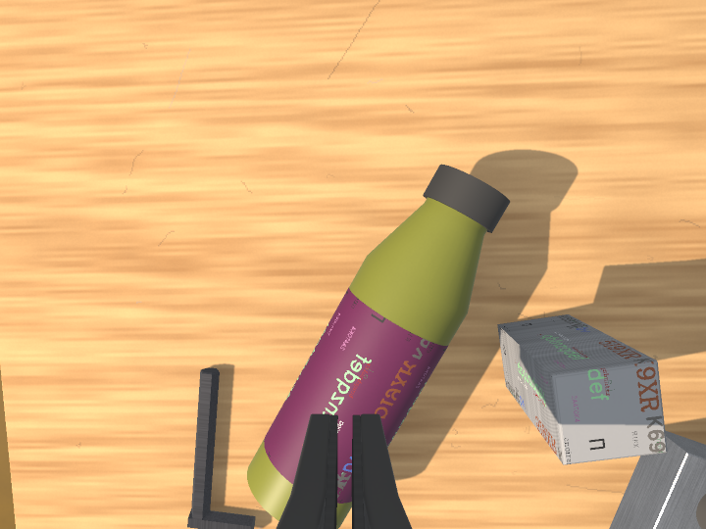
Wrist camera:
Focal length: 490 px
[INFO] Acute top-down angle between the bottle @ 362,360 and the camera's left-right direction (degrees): 61
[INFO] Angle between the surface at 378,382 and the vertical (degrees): 82
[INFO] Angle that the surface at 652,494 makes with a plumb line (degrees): 0
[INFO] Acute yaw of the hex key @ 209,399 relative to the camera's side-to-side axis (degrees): 85
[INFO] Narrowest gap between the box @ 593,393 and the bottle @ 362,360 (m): 0.019
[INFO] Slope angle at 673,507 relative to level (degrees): 0
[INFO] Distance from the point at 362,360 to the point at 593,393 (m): 0.074
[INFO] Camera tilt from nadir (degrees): 6
